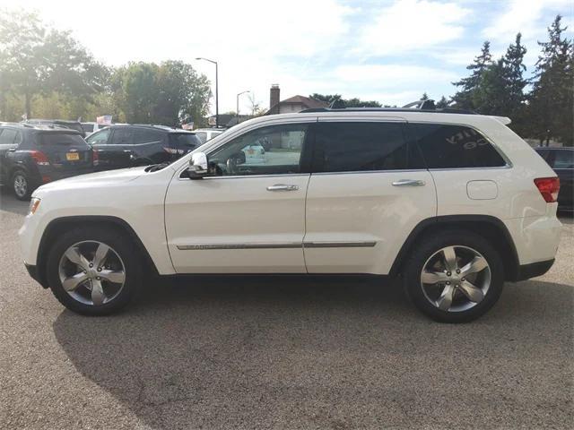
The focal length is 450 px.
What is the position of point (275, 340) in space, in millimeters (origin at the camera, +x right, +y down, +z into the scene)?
(-87, 978, 3529)

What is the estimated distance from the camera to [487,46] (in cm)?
5750

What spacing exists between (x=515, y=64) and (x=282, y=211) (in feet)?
158

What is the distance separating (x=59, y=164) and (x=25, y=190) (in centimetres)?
92

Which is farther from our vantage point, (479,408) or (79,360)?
(79,360)

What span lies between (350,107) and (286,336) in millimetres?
2226

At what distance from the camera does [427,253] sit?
3.74 m

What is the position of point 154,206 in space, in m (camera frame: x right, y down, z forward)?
(-1.11, -0.07, 3.81)

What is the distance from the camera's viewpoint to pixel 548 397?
110 inches

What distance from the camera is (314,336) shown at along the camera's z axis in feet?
11.8

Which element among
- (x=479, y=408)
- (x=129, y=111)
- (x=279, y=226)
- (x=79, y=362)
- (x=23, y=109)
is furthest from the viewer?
(x=129, y=111)

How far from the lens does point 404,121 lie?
3.89 m

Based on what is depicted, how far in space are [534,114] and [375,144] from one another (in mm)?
42884

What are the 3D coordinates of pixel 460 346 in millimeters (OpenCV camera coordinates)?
(1312, 994, 3439)

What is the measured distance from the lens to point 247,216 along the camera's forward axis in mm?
3775

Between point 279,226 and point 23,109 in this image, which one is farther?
point 23,109

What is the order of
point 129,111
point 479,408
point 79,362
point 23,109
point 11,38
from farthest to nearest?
point 129,111
point 23,109
point 11,38
point 79,362
point 479,408

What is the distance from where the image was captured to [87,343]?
11.4 feet

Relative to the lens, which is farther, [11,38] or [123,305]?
[11,38]

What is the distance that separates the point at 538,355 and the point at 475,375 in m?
0.65

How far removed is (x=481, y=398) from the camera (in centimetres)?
278

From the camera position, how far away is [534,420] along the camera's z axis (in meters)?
2.58

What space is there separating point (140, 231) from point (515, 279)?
3168 mm
